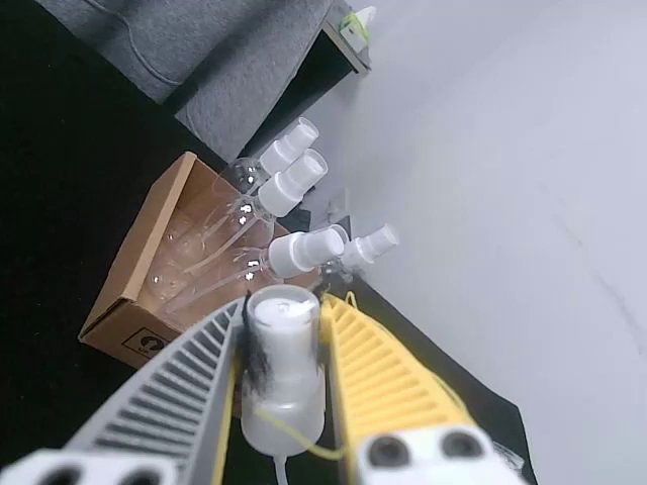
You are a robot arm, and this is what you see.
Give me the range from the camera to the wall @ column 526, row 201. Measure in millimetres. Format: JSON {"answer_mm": 910}
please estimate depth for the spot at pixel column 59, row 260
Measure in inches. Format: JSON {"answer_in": 11.3}
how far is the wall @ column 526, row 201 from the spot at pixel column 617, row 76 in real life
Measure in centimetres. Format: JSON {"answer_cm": 28.5}
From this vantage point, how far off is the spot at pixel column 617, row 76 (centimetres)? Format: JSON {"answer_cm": 87.1}
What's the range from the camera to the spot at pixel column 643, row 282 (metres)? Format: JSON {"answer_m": 0.713}
